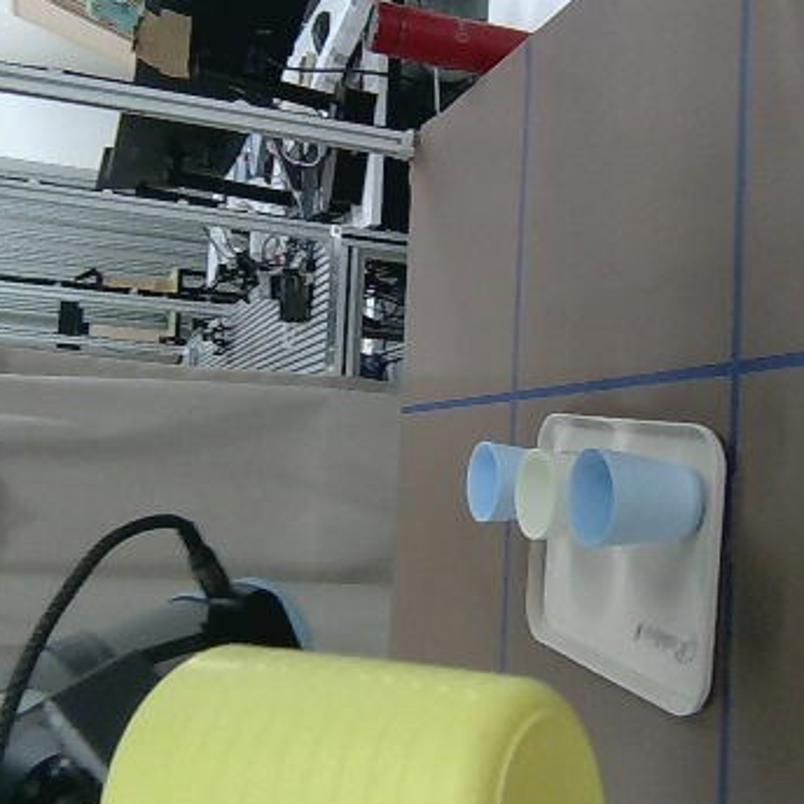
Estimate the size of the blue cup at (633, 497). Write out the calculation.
Actual size ~ 10.1 cm
Edge pixels: (571, 497), (704, 497)
Size in the image = 704 - 571 = 133 px
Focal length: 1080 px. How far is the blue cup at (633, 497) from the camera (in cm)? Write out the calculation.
Distance from the camera = focal length * actual size / size in the image = 1080 * 10.1 / 133 = 82.0 cm
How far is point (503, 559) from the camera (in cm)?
116.6
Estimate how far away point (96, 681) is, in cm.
34.1
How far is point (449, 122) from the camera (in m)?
1.433
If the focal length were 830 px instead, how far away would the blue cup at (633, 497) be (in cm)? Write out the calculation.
Distance from the camera = focal length * actual size / size in the image = 830 * 10.1 / 133 = 63.0 cm
